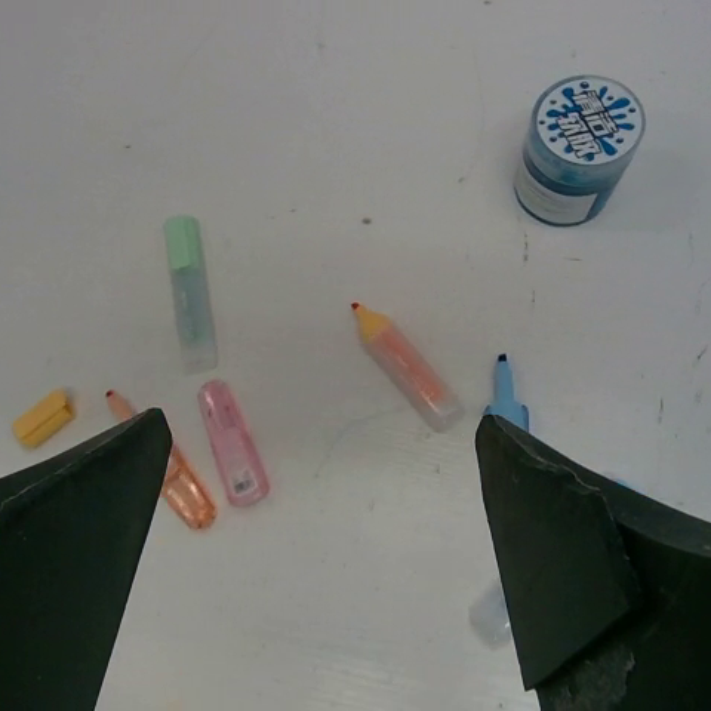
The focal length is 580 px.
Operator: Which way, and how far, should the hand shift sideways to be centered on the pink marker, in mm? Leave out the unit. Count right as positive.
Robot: -60
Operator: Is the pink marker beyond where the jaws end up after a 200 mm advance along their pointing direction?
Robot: nope
